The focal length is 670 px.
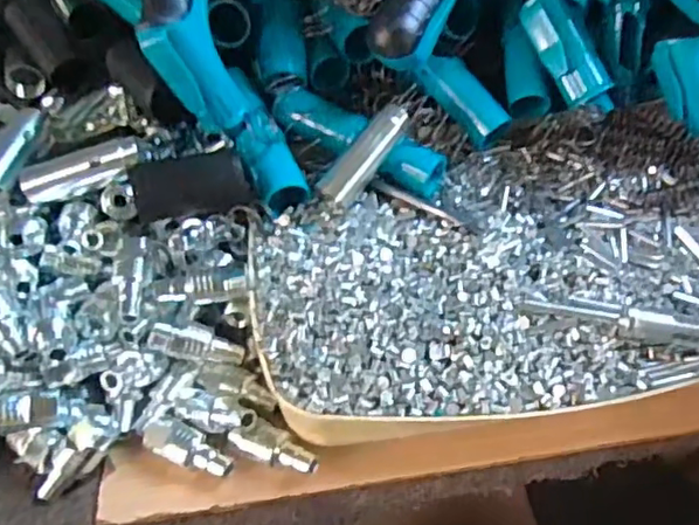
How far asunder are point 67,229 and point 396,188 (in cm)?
20.0

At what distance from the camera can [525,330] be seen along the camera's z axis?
359 mm

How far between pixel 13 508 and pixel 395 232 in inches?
10.28

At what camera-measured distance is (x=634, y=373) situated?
35.1 cm

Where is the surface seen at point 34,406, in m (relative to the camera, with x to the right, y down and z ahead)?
(-0.165, 0.079, 0.388)

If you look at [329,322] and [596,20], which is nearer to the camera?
[329,322]

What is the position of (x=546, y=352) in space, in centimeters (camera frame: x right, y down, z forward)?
(10.9, 5.0, 35.3)

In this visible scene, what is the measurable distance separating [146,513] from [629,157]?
0.370 meters

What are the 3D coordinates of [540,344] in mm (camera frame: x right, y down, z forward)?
(107, 46, 356)

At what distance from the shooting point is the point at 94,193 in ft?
1.489

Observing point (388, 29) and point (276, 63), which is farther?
point (276, 63)

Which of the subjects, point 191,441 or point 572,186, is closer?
point 191,441

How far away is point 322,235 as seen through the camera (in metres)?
0.415

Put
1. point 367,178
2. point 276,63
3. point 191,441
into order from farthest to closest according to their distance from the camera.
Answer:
point 276,63 → point 367,178 → point 191,441

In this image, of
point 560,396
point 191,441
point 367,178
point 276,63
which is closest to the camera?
point 560,396

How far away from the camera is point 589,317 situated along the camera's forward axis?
1.185ft

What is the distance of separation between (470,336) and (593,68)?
20.4 centimetres

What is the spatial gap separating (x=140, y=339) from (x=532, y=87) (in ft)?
0.977

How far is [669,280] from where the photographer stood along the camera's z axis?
0.383m

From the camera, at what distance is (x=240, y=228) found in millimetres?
443

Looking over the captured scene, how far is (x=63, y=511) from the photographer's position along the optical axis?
1.274ft

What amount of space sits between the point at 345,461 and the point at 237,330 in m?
0.102

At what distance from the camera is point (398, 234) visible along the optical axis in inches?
16.01
